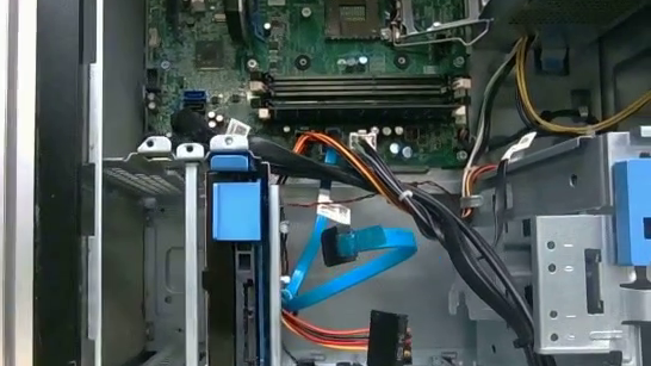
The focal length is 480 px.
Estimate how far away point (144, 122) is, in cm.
35.6
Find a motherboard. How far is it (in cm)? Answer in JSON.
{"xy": [286, 37], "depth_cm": 36.1}
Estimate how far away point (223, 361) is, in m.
0.215
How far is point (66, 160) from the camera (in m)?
0.199
